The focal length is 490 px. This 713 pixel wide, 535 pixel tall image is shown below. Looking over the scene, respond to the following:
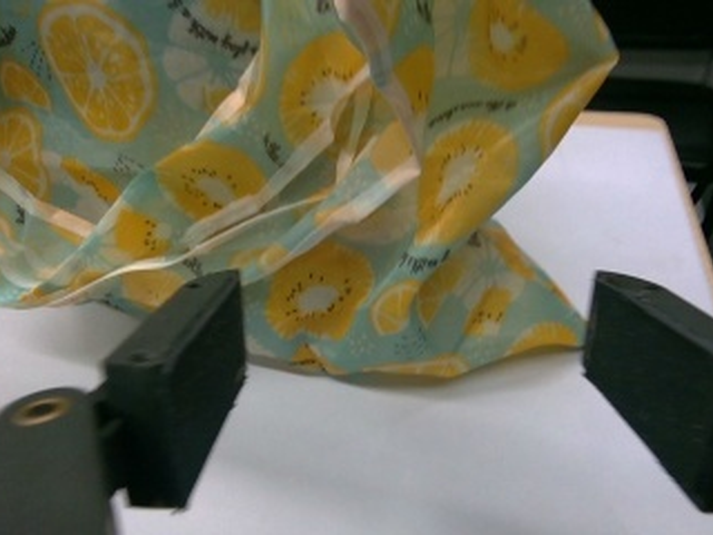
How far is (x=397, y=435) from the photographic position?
0.20 meters

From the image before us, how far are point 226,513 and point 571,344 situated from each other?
6.42 inches

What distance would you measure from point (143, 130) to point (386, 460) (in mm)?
169

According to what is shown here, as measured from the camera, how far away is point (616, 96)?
1.03m

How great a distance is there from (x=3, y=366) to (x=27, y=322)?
0.115ft

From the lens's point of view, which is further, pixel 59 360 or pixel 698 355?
pixel 59 360

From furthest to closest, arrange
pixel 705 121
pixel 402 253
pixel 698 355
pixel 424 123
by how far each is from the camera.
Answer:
pixel 705 121, pixel 402 253, pixel 424 123, pixel 698 355

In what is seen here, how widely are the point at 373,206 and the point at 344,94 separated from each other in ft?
0.14

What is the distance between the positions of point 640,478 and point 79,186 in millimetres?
262

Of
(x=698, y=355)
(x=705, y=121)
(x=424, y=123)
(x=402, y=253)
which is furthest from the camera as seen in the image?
(x=705, y=121)

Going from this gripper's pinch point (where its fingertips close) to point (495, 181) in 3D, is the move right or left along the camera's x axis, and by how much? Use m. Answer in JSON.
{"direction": "right", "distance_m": 0.036}

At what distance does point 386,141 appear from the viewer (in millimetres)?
170

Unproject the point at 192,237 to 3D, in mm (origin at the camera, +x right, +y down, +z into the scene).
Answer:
(-67, -12, 202)

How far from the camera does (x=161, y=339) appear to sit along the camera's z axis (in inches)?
2.87

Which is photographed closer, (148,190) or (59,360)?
(148,190)

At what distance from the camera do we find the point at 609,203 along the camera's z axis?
1.063 ft

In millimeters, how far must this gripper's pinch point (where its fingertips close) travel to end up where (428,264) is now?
71

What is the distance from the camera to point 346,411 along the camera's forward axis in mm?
213

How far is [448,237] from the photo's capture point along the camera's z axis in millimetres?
176

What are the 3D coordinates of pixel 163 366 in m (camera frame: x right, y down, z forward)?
(-0.026, 0.014, 0.067)

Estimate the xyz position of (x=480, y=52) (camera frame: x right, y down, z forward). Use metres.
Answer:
(0.040, -0.070, 0.156)

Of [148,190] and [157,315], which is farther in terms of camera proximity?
[148,190]

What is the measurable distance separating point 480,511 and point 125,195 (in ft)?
0.60

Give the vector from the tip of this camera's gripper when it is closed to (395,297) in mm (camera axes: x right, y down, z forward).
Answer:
(3, 5, 77)

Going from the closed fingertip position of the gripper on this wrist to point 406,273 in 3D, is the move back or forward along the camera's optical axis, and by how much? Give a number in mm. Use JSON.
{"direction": "forward", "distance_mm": 73}

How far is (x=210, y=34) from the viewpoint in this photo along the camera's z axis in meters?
0.19

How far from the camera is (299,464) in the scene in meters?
0.20
